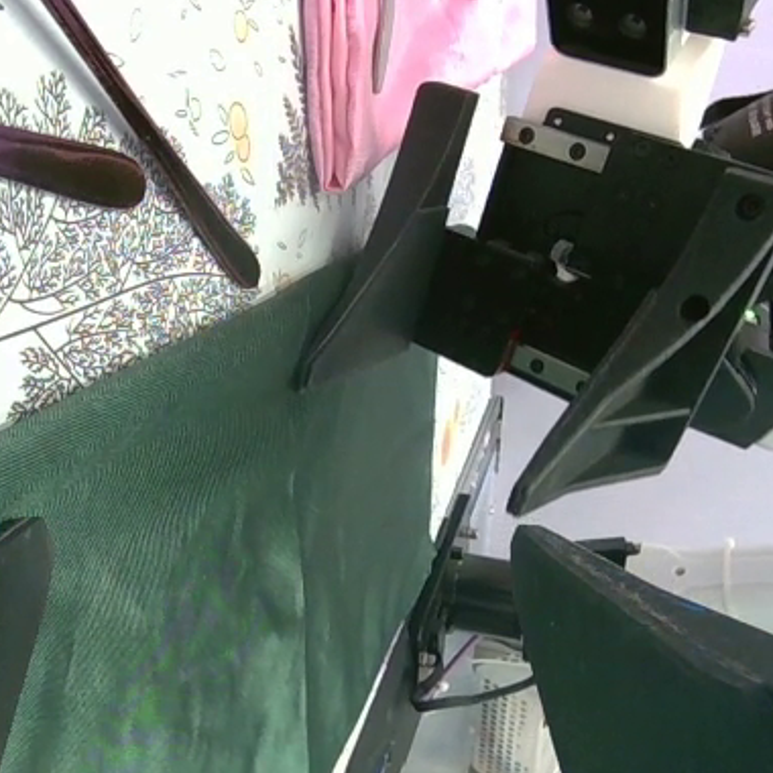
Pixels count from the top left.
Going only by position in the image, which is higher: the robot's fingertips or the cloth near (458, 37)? the cloth near (458, 37)
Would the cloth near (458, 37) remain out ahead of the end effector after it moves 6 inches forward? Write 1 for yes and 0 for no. 1
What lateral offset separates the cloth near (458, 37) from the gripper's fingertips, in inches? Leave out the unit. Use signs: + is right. +3.5
